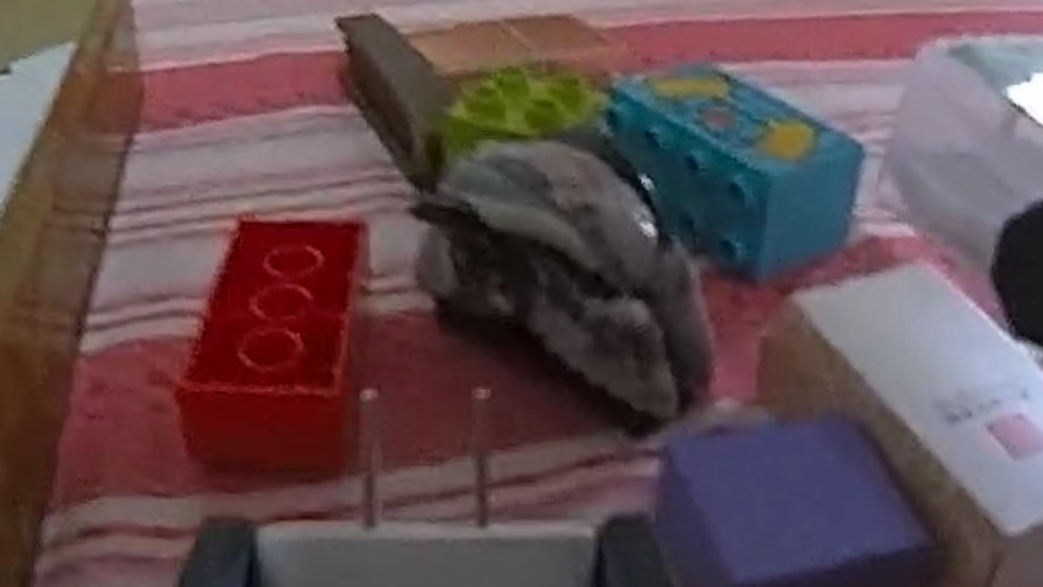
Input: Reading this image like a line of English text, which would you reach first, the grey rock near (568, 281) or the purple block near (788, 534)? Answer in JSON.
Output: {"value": "the grey rock"}
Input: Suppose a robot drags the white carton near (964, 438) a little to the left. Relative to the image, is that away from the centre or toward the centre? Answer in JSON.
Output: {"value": "toward the centre"}
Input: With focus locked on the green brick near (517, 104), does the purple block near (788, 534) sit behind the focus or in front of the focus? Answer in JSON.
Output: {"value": "in front of the focus"}
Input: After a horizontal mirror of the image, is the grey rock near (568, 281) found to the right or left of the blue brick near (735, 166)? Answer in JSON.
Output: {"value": "right"}
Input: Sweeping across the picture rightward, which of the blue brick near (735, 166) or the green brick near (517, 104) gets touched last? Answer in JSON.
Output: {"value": "the blue brick"}
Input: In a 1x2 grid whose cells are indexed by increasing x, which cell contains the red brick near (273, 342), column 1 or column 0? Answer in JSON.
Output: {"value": "column 0"}
